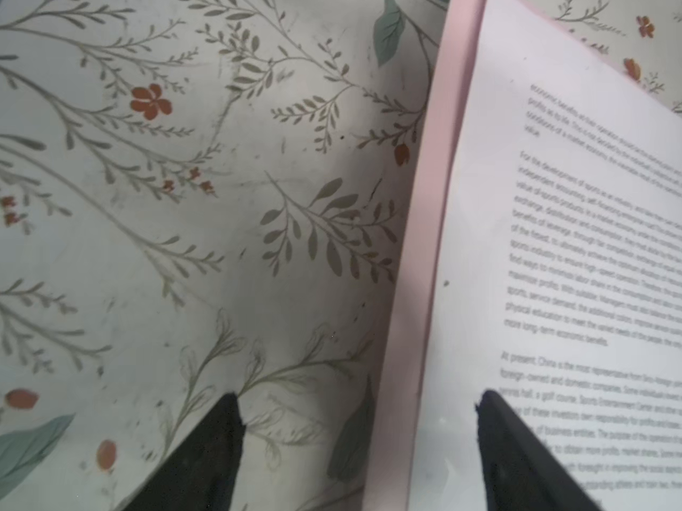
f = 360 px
Prompt: Would the gripper have to move left or right to meet the top sheet at x=623, y=219?
Response: right

Prompt: The top sheet at x=623, y=219: still ahead of the fingertips after they advance 0.05 m in the direction they face?
Response: yes

